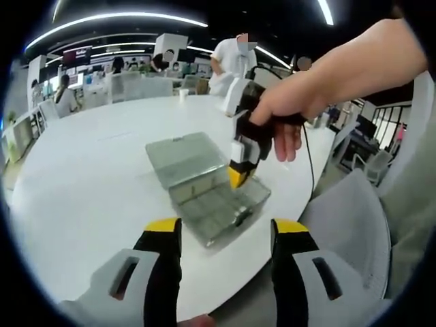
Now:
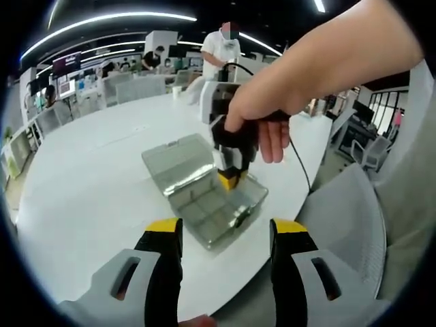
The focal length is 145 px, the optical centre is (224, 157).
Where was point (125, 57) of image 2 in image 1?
[134, 57]
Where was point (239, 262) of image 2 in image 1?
[238, 262]
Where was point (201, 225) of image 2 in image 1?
[202, 222]
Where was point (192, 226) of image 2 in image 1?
[192, 222]
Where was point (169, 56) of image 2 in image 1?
[178, 60]
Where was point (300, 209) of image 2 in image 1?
[302, 213]
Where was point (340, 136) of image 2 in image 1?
[342, 150]
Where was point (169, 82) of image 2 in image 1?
[176, 85]
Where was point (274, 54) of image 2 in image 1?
[281, 65]
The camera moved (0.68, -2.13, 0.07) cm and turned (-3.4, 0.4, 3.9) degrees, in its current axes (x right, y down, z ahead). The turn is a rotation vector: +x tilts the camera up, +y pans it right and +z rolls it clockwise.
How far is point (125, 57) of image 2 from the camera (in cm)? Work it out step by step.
In image 1: (134, 57)
Lens distortion: too large to triangulate
Estimated depth ≈ 316.4 cm
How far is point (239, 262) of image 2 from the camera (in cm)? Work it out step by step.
In image 1: (238, 262)
Lens distortion: too large to triangulate
Estimated depth ≈ 19.3 cm
